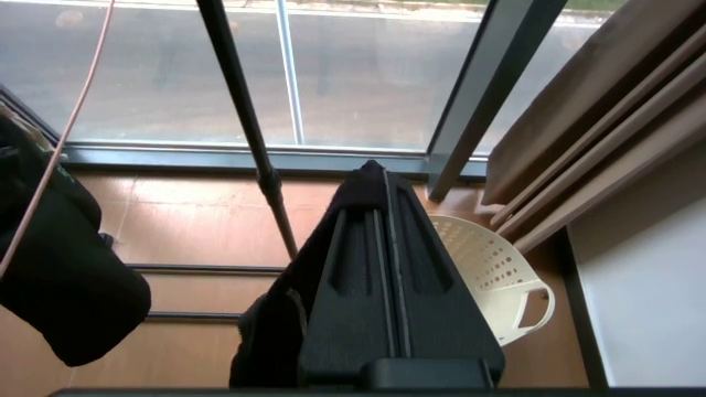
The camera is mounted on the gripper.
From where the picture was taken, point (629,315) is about 37.8 inches away.
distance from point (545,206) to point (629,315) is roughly 14.2 inches
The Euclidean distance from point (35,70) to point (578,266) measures 67.4 inches.
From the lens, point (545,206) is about 41.6 inches away.
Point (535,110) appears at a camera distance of 36.4 inches.
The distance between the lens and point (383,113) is 44.4 inches.
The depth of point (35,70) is 37.9 inches.
